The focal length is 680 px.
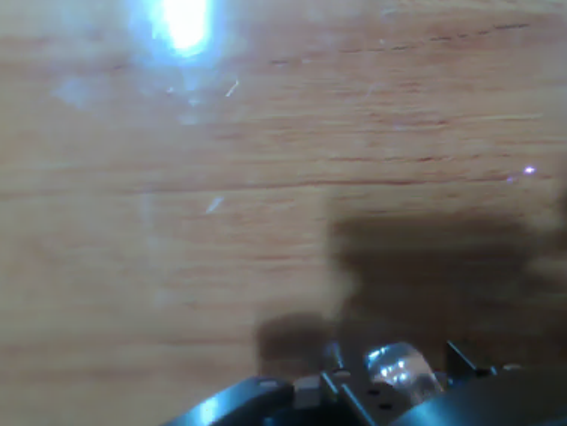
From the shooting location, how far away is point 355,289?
0.348 meters

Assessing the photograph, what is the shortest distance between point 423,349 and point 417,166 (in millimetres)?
96

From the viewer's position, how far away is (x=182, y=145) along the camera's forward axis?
1.089 ft

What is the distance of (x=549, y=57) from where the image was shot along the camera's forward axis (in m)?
0.333

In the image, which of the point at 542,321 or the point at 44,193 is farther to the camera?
the point at 542,321

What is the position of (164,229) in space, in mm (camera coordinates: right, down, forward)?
(-59, 8, 339)

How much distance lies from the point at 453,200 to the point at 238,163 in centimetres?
11.0

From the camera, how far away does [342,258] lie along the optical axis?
34.5 centimetres

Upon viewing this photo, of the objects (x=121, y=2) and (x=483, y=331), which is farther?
(x=483, y=331)

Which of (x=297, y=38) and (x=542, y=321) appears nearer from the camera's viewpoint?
(x=297, y=38)

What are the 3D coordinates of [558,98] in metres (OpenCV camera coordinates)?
(0.136, -0.057, 0.336)

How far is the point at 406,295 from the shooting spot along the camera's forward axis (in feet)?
1.146

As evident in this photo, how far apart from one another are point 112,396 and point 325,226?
5.53 inches

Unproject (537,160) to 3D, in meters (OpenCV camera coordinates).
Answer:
(0.127, -0.026, 0.340)

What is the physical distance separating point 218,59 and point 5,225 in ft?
0.433

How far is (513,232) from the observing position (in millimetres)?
346

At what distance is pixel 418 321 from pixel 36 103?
218 millimetres

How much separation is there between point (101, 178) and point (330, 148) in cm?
11.3

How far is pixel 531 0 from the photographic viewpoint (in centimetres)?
32.9

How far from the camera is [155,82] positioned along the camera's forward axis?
12.86 inches

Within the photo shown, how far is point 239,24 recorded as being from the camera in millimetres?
324
